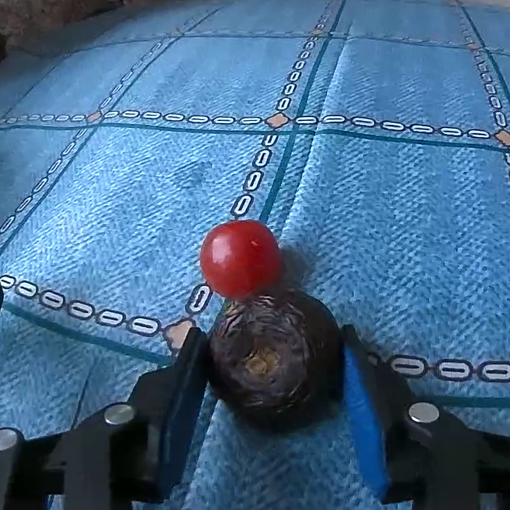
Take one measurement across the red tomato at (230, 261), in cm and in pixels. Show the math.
True span ≈ 2.9 cm
Edges: (201, 272), (278, 244)
Span in the image = sqrt((278 - 201)^2 + (272 - 244)^2) = 82 px
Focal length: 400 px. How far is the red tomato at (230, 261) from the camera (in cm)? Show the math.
Distance from the camera = focal length * true span / span in the image = 400 * 2.9 / 82 = 14.1 cm
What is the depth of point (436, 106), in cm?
20.9
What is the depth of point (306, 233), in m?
0.163
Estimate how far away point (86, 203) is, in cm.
19.0
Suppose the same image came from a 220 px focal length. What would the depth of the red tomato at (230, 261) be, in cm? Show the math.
Distance from the camera = focal length * true span / span in the image = 220 * 2.9 / 82 = 7.8 cm
